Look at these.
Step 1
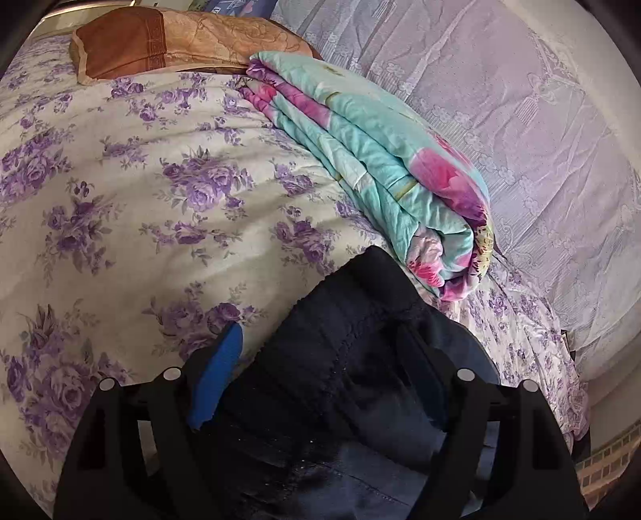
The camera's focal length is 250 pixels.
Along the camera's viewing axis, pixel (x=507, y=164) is 44.1 centimeters out.
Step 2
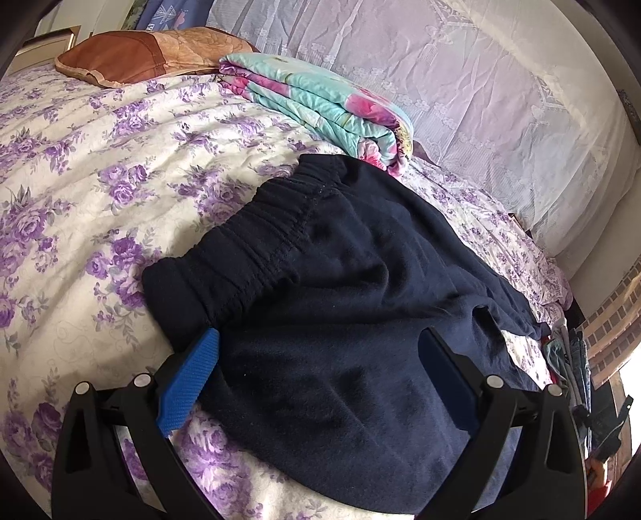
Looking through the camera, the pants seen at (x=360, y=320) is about 14.6 centimeters away.
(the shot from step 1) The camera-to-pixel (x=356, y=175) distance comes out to 26.0 centimeters.
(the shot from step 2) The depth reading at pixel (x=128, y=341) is 7.8 centimeters.
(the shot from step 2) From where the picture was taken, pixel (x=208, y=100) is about 29.3 centimeters away.
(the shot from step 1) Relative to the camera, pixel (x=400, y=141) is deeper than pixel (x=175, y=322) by 12.5 centimeters.
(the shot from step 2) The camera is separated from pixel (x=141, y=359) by 7.8 centimeters.
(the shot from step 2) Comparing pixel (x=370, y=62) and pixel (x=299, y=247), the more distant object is pixel (x=370, y=62).
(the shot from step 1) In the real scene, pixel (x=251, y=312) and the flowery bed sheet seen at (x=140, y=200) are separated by 9.7 centimeters, point to point.
